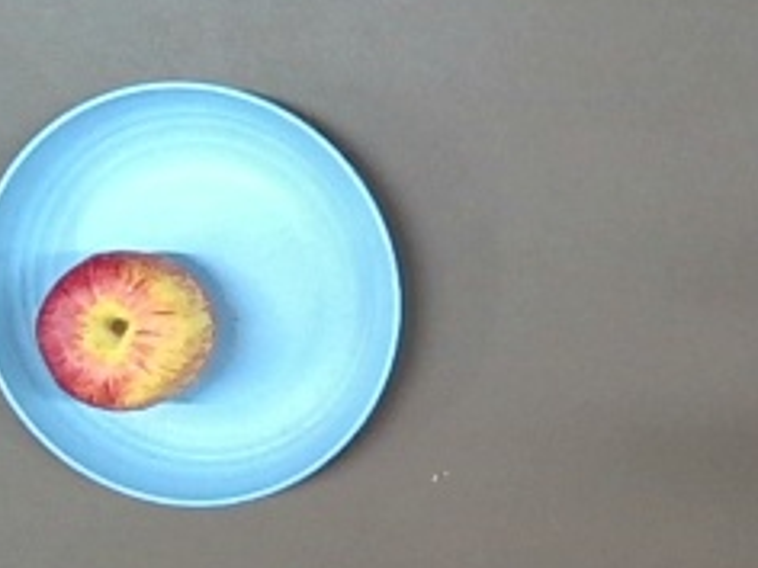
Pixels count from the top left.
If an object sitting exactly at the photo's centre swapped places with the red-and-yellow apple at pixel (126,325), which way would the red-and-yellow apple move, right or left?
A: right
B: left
A
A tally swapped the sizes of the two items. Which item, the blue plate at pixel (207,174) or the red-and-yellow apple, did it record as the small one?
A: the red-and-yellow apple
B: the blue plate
B
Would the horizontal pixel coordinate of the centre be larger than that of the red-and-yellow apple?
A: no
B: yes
B
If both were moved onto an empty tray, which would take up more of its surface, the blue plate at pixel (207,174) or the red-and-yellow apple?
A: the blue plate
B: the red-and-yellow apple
A
